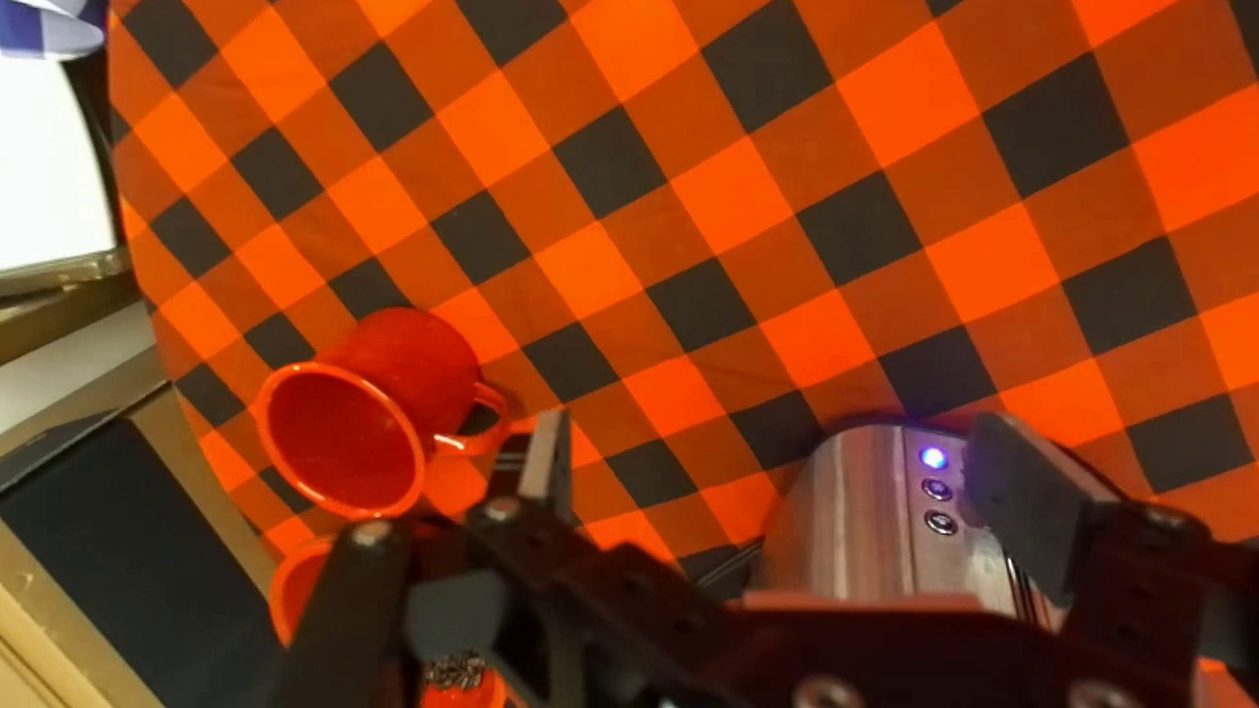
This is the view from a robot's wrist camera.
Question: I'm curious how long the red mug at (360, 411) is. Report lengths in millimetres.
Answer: 115 mm

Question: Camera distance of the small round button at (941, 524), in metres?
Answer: 0.26 m

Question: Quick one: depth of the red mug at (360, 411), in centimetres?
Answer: 41 cm

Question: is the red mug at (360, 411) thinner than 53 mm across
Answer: no

